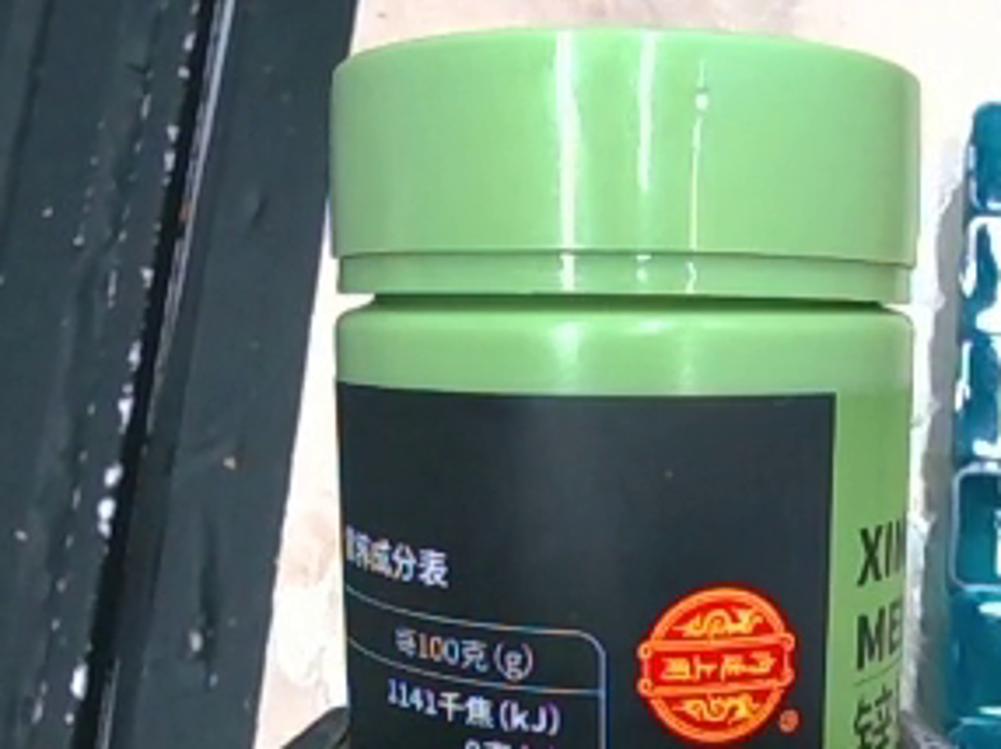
Measured end to end, the cap located at (523, 159) is approximately 4.5 cm.
